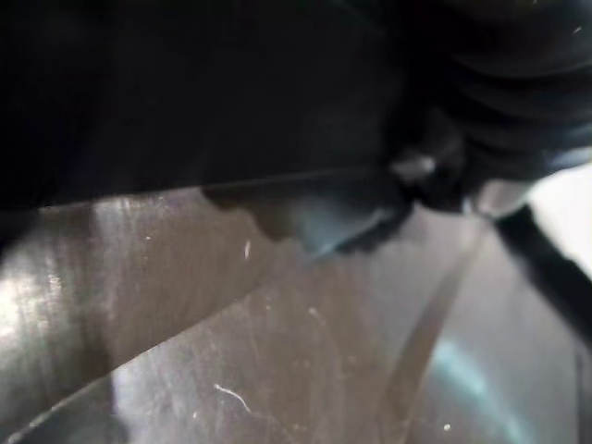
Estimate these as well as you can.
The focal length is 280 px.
Q: I'd like to know the distance between the spot at pixel <164, 135> and the spot at pixel <143, 193>. Report lengths in mm.
A: about 14 mm
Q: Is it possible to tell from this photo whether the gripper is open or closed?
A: No, it is unclear.
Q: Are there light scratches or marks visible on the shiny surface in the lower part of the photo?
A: Yes, there are.
Q: How far is the spot at pixel <58, 221> from the spot at <185, 92> in mm?
A: about 33 mm
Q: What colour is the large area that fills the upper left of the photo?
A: The large area in the upper left is black.
